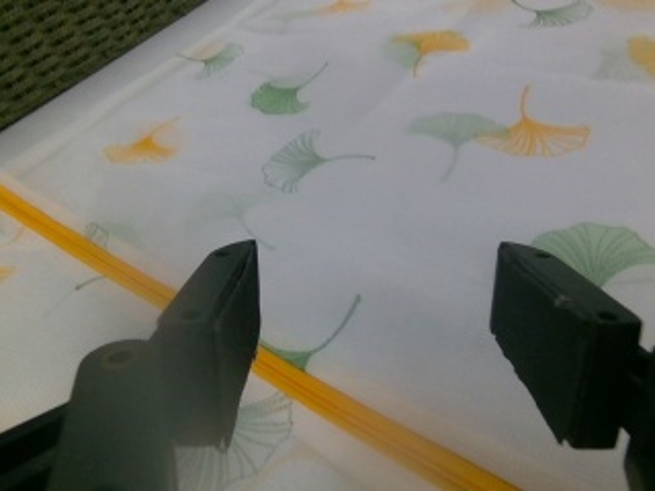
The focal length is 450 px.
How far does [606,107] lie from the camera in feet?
0.759

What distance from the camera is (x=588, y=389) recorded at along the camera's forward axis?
0.070 m

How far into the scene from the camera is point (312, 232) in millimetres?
213

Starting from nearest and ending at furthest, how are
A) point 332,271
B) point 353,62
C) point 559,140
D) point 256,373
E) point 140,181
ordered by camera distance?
point 256,373 → point 332,271 → point 559,140 → point 140,181 → point 353,62

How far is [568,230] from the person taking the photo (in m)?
0.184

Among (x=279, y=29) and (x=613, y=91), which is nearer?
(x=613, y=91)

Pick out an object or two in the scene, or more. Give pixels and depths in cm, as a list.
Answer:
- zipper [109,262]: 22.8 cm

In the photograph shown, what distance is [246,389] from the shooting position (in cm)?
16.6

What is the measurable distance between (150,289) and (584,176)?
0.209 m

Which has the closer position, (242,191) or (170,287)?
(170,287)

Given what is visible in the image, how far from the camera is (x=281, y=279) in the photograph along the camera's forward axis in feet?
0.650

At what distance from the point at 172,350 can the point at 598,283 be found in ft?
0.519

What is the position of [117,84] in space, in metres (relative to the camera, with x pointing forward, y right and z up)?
(0.371, -0.175, 0.134)

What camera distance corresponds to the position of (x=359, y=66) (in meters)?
0.313

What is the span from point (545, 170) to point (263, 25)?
0.973 ft

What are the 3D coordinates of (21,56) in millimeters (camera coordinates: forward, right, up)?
(359, -246, 152)

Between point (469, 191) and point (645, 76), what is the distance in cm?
13.3

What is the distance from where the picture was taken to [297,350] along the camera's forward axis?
0.566ft
